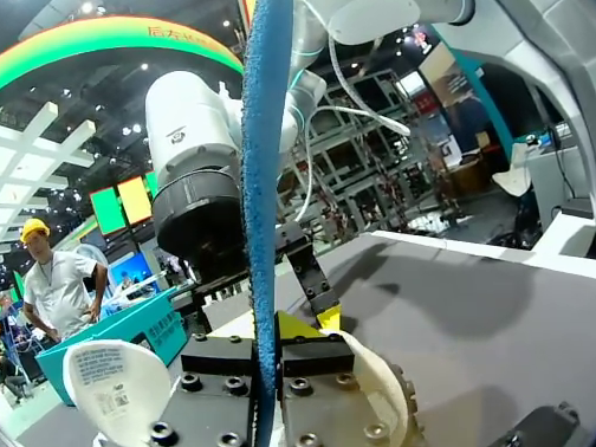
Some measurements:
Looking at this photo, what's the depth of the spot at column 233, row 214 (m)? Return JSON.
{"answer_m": 0.16}

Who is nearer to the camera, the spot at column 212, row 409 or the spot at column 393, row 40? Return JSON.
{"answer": "spot at column 212, row 409"}

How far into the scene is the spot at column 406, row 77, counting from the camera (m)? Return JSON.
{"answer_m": 4.50}

